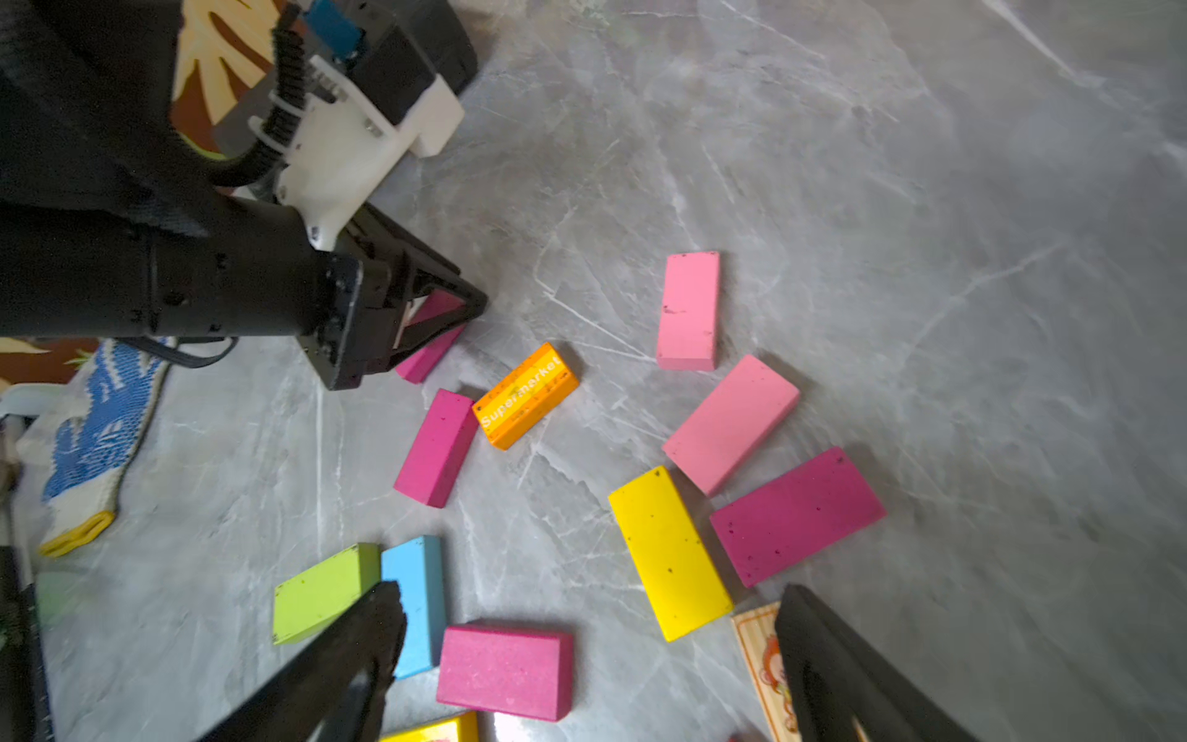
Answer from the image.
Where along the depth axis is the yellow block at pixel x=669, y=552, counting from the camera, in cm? approx. 17.7 cm
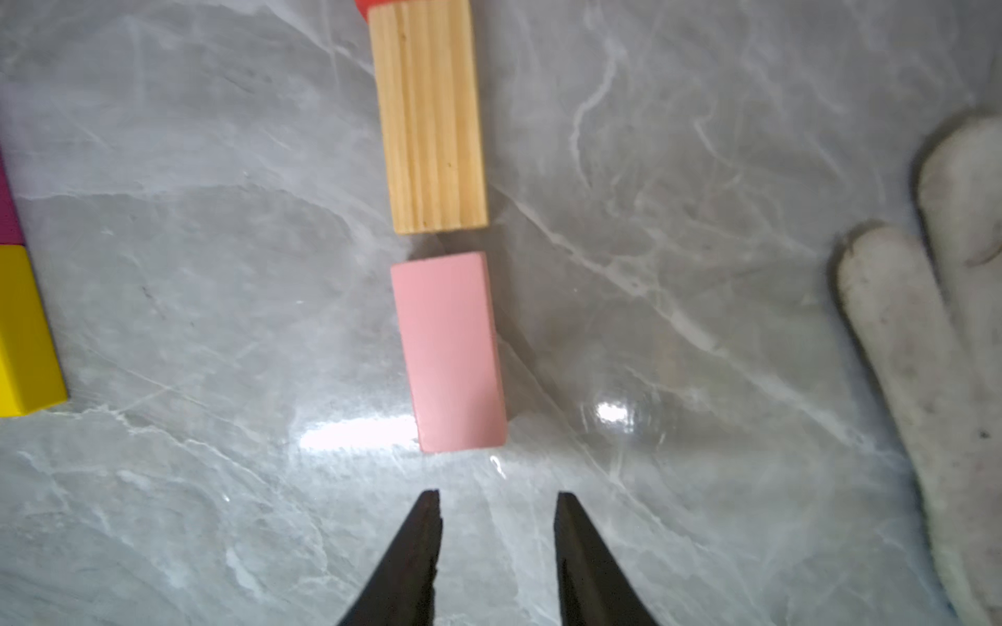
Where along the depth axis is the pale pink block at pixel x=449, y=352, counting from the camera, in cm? approx. 11.4 cm
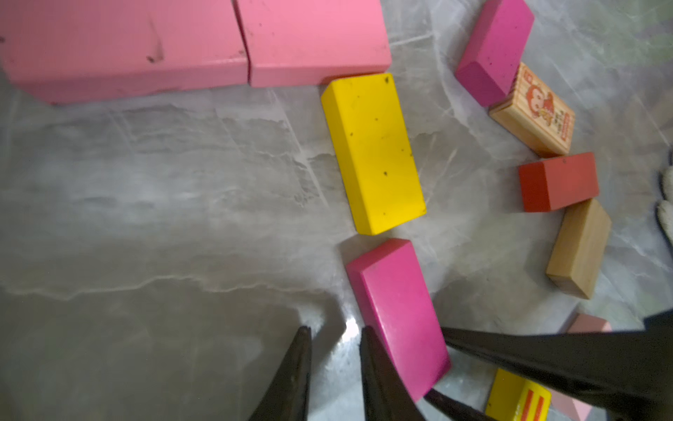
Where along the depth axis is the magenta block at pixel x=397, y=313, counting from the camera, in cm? approx. 9.8 cm
